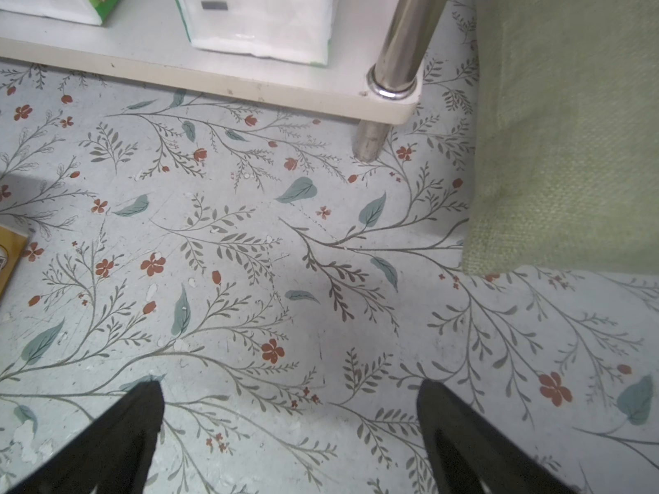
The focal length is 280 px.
Tell me how far the end effector's fingertips are from the floral table cover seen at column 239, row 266. Use centimetres. Round it. Answer in JSON.
=> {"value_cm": 12}
distance gripper fingertips→the pillow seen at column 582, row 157? Use centimetres. Round it. Answer in JSON.
=> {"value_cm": 16}
